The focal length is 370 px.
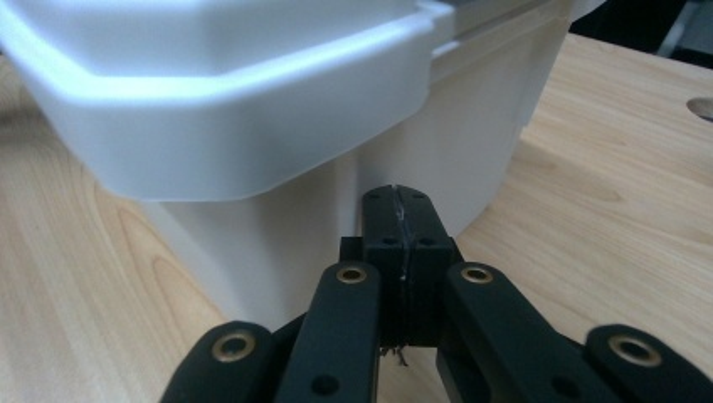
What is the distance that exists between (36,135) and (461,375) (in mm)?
338

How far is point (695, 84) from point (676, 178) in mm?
162

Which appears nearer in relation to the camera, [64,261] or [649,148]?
[64,261]

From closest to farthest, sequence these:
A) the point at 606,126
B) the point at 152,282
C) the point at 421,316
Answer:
1. the point at 421,316
2. the point at 152,282
3. the point at 606,126

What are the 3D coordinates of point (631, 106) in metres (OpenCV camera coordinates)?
(0.229, -0.079, 0.302)

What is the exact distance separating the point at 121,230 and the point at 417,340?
0.629 feet

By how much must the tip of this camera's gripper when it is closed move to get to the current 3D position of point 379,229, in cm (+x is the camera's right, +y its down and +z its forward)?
(-0.3, 0.0, -2.8)

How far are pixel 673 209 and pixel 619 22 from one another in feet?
4.913

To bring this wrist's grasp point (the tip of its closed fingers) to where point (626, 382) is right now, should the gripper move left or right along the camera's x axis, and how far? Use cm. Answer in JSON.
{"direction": "right", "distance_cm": 2.8}

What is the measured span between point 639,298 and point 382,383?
0.132 metres

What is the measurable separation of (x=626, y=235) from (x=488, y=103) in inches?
4.94

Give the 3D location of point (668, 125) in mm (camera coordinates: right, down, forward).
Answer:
(243, -59, 282)

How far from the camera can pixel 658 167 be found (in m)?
0.245

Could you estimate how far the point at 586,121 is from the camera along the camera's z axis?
11.24 inches

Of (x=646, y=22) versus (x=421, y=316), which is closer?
(x=421, y=316)

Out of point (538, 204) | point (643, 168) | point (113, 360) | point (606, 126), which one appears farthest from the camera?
point (606, 126)

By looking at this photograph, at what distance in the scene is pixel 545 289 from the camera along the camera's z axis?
0.179 m

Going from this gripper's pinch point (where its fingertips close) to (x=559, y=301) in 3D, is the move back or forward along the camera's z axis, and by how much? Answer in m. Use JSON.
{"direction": "forward", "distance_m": 0.062}

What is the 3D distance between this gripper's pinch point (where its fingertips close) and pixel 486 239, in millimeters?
110

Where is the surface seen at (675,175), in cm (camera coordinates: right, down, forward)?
(21.1, -1.7, 24.0)

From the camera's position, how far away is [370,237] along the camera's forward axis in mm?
82

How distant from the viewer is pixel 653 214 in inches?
8.45

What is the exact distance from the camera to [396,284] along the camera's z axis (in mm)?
79

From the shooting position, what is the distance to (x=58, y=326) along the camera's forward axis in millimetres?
164

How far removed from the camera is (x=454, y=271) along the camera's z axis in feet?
0.242

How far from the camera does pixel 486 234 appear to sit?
20.3 cm
